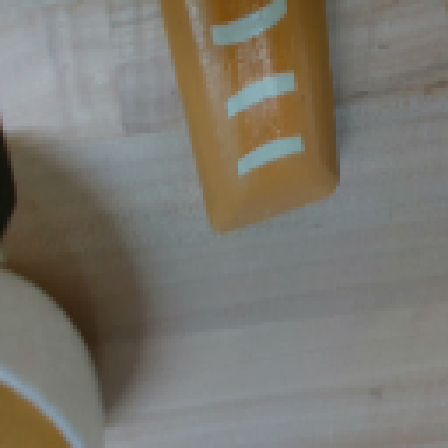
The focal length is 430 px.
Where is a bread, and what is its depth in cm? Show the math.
Location: (260, 106)
Opposite edges: (188, 116), (331, 100)
Size in the image = sqrt((331 - 188)**2 + (116 - 100)**2) = 144 px
Actual size ~ 4.4 cm
Depth = focal length * actual size / size in the image = 430 * 4.4 / 144 = 13.1 cm
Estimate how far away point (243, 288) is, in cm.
17.9
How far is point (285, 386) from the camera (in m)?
0.201
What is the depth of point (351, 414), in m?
0.209
